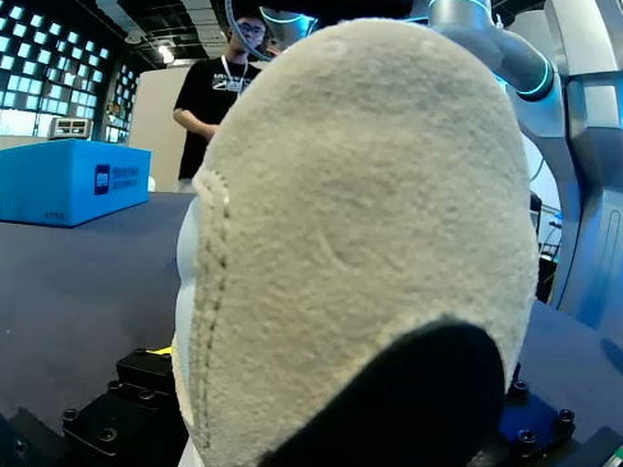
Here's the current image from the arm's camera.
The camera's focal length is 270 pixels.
[INFO] depth of pixel 375,275: 3.7 centimetres
[INFO] depth of pixel 145,132: 220.9 centimetres
[INFO] depth of pixel 108,127: 421.3 centimetres
[INFO] depth of pixel 406,224: 3.8 centimetres
[INFO] depth of pixel 186,54: 430.1 centimetres
[INFO] depth of pixel 177,229: 39.2 centimetres
[INFO] pixel 262,366 distance from lens: 3.7 centimetres
[INFO] spatial distance pixel 375,275 to pixel 177,229: 41.8 centimetres
